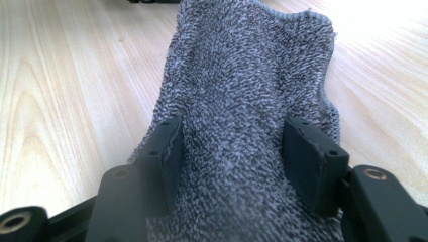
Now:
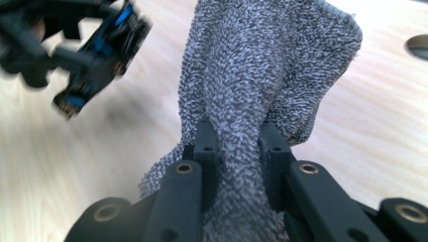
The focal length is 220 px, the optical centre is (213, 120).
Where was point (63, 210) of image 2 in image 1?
[46, 71]
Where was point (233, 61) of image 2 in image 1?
moved
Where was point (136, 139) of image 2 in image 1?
[156, 16]
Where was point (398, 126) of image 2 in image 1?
out of view
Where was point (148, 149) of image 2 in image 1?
[171, 26]
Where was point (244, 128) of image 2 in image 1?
moved
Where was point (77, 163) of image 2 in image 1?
[75, 30]
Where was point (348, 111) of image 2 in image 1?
out of view
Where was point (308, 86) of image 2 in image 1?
moved
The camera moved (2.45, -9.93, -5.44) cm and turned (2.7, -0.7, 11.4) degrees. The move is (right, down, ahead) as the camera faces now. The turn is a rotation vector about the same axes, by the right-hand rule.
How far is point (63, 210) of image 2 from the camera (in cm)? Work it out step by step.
In image 1: (46, 71)
Lens distortion: small
Corrected for the turn = (46, 71) rotated by (-2.7, 0.7, -11.4) degrees = (46, 115)
Parallax in y = 115 − 210 = -95 px
Pixels from centre = 115 − 120 = -5 px
Depth = (focal length × move down − pixels from centre × move ahead) / parallax = (220 × (-9.93) − (-5) × (-5.44)) / (-95) = (-2184.6 − 27.2) / (-95) = -2211.8 / (-95) = 23.3 cm
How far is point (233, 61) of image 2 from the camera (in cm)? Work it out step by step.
In image 1: it moved, so can't triangulate
Estimated depth ≈ 9.7 cm
